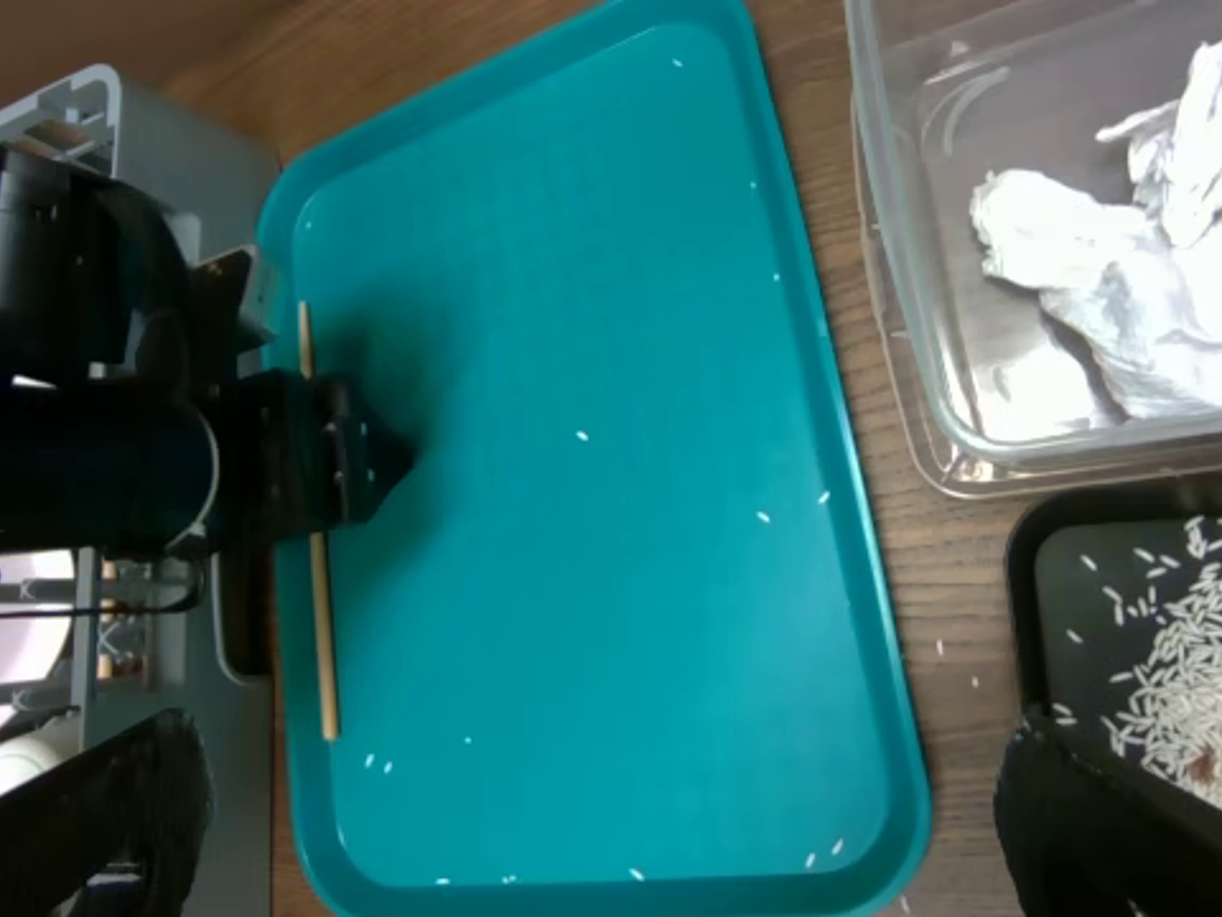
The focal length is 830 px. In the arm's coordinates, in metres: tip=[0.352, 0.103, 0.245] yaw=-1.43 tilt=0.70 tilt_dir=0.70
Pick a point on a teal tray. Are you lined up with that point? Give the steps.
Teal tray: pixel (632, 734)
Going straight down, the gripper lands at: (865, 634)
Gap right in the image ≈ -0.098 m
Gap up in the image ≈ -0.046 m
Image right, in the arm's axes = (cos(yaw), sin(yaw)) = (cos(-1.43), sin(-1.43)) = (0.140, -0.990)
Image up, in the arm's axes = (-sin(yaw), cos(yaw)) = (0.990, 0.140)
Move = gap right · image right + gap up · image up = -0.098 · (0.140, -0.990) + (-0.046) · (0.990, 0.140) = (-0.059, 0.091) m
Goal = tip + move = (0.352, 0.103) + (-0.059, 0.091) = (0.293, 0.194) m
Length of the move = √((-0.059)² + 0.091²) = 0.108 m
Lined up (within 0.02 m)? 0.108 ≥ 0.02, so no
